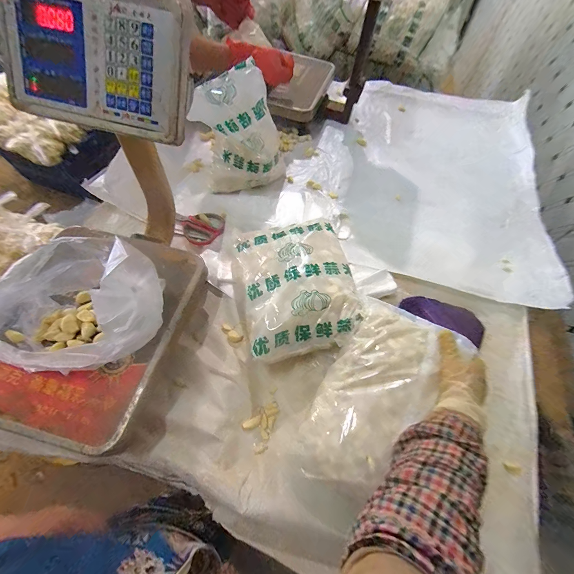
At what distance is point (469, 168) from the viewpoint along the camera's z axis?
0.805 meters

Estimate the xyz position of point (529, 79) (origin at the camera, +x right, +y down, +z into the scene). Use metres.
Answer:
(1.123, -0.960, 1.312)

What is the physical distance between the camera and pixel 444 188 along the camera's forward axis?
0.775 metres

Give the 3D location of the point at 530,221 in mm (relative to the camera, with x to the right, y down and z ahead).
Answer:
(623, -168, 725)

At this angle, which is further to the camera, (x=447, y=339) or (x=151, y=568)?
(x=447, y=339)

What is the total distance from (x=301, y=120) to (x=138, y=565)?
93.7 cm

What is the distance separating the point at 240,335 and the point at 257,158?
1.297 feet

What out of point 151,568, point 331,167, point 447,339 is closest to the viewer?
point 151,568

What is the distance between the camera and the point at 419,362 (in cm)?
43.2

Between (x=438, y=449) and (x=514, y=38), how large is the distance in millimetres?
2226

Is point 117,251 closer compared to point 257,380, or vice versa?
point 117,251

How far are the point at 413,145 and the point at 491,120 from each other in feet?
0.816

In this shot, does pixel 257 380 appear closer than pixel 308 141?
Yes

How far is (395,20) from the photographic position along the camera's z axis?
0.932 metres

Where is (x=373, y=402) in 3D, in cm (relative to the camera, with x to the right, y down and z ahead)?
(12.7, 17.0, 41.7)

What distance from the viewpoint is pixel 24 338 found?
412 millimetres

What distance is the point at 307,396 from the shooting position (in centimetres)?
50.2

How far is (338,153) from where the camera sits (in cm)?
82.6

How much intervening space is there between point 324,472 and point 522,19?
233.5cm

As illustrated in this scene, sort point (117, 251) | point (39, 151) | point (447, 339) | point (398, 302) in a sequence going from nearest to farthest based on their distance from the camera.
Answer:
1. point (117, 251)
2. point (447, 339)
3. point (398, 302)
4. point (39, 151)

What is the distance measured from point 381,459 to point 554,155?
1256 mm

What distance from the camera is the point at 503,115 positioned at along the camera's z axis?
0.861m

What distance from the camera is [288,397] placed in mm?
507
